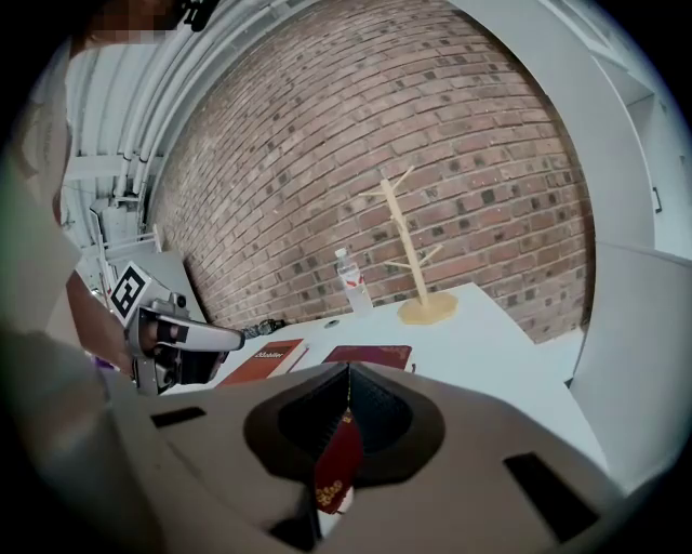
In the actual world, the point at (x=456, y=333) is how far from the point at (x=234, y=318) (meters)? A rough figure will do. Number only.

1.17

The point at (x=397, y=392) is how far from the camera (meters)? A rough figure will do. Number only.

0.07

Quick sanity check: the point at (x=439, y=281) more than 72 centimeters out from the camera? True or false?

False

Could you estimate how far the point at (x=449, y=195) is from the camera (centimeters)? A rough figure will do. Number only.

41

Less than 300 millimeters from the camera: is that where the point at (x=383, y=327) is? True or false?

False

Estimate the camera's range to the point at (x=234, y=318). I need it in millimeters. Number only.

933

